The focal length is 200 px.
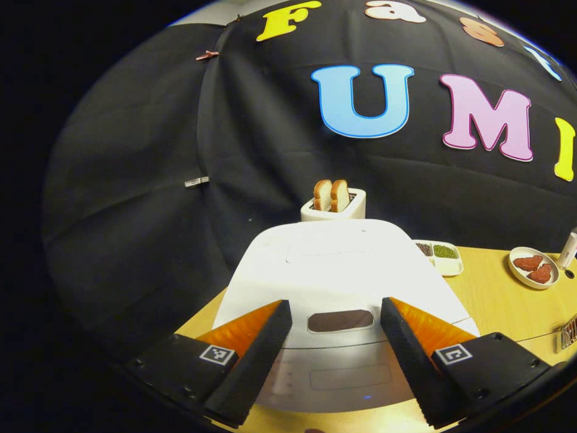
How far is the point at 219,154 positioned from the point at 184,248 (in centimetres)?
46.8

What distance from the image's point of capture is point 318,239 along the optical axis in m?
0.272

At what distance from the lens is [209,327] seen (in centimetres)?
31.1

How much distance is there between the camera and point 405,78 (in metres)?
0.375

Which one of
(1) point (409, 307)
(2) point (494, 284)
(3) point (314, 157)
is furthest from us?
(3) point (314, 157)

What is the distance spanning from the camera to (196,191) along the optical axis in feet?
2.603

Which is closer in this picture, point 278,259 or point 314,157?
point 278,259

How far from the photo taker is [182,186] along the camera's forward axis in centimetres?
73.7

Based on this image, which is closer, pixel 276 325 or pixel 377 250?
pixel 276 325

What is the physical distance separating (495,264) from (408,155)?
0.456 m

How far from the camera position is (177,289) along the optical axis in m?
0.736

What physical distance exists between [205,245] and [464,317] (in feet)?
3.052

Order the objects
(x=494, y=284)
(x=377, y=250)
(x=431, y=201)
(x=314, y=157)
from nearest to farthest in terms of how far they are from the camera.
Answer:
(x=377, y=250), (x=494, y=284), (x=431, y=201), (x=314, y=157)

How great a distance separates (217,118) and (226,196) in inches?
15.30

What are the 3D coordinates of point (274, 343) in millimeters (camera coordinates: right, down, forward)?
(-14, 94, 108)

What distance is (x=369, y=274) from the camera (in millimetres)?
189

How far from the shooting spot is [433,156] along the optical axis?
443mm

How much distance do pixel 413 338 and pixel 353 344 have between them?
0.058 metres

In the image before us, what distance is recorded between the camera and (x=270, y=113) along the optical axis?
2.060 ft

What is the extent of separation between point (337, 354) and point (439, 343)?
0.255 ft

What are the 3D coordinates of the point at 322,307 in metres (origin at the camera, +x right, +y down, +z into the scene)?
(0.027, 0.093, 0.161)

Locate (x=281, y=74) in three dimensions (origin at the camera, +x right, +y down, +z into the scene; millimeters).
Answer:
(-62, -567, 541)

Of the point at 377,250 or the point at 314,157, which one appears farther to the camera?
the point at 314,157
